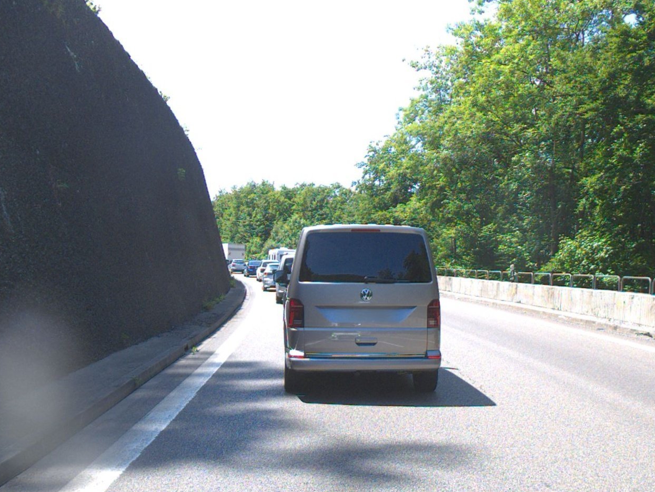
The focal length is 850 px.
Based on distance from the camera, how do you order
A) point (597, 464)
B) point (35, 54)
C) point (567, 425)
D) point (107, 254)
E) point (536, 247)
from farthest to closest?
point (536, 247) > point (107, 254) > point (35, 54) > point (567, 425) > point (597, 464)

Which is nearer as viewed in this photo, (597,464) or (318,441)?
(597,464)

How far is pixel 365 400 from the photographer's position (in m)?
9.70

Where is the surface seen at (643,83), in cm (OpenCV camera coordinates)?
(1064, -520, 2847)

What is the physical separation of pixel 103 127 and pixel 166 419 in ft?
30.3

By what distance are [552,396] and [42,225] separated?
6714 millimetres

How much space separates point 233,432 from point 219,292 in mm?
23371

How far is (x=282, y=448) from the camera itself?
7.14 metres

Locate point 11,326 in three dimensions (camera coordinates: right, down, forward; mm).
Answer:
(-3332, 805, 9017)

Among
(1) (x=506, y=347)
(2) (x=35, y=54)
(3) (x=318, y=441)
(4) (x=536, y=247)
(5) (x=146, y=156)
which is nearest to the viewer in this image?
(3) (x=318, y=441)

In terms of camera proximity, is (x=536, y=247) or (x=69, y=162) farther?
(x=536, y=247)

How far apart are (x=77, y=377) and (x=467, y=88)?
43.5 metres

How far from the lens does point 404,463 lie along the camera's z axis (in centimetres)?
657

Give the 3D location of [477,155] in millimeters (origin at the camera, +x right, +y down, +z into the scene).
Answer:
(9234, -5277, 52236)

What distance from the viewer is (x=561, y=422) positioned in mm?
8311

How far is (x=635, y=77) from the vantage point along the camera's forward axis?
2626cm

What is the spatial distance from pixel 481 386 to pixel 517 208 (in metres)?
38.7

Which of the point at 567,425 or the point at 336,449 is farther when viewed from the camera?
the point at 567,425

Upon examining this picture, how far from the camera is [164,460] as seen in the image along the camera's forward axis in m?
6.79

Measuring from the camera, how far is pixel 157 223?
20.0 m

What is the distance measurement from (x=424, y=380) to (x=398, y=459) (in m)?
3.11

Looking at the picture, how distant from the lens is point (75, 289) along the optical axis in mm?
11664

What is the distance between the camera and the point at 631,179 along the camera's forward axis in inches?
1162
